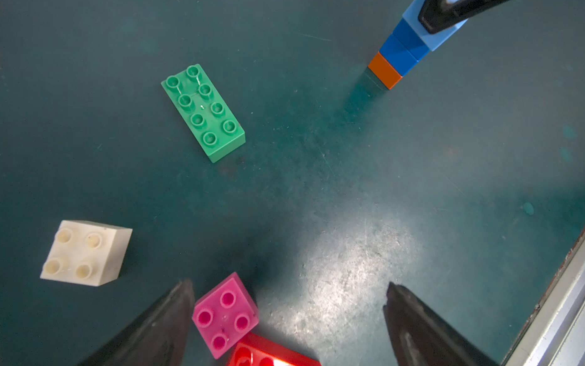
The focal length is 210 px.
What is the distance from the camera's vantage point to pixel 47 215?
0.138m

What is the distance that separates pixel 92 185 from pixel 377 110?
0.769ft

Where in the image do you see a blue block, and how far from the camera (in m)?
(400,54), 0.175 m

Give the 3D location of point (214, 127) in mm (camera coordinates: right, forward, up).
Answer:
(-57, 151, 38)

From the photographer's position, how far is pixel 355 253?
169 millimetres

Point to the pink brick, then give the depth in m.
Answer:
(225, 313), 0.131 m

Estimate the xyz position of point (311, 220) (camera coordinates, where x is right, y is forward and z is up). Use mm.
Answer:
(15, 167, -27)

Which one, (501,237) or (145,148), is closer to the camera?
(145,148)

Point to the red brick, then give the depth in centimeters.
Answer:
(271, 358), 13.2 centimeters

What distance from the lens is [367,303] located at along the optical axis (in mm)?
164

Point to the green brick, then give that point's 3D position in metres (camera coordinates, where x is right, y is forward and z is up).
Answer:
(202,111), at (-0.066, 0.152, 0.049)

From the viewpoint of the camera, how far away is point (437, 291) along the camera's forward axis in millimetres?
176

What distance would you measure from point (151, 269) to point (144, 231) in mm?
25

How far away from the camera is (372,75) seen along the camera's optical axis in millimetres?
201

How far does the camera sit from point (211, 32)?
0.180 metres

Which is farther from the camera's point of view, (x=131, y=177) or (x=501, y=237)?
(x=501, y=237)

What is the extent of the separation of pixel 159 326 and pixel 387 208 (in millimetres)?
169

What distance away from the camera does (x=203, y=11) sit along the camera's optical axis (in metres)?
0.183

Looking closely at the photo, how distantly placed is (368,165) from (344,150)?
24mm

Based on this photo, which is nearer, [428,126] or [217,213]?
[217,213]

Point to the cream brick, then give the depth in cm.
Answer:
(84, 253), 12.3 cm

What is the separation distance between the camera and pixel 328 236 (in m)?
0.167
